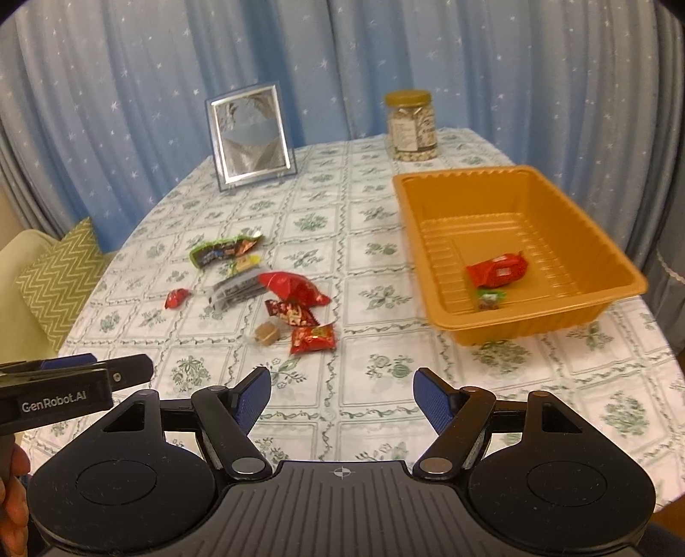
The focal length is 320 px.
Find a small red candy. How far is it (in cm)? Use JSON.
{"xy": [177, 296], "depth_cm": 38.3}
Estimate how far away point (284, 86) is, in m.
0.745
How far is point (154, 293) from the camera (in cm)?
42.3
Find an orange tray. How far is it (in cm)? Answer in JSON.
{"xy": [474, 215], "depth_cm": 41.6}
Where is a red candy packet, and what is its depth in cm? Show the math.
Position in the image: (291, 287)
Edges: (258, 278), (330, 298)
Apparent span = sqrt((330 - 258)^2 + (298 - 278)^2) = 75 px
True span ≈ 7.9 cm
Distance = focal length * true span / apparent span = 320 * 7.9 / 75 = 33.7 cm
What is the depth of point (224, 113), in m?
0.570
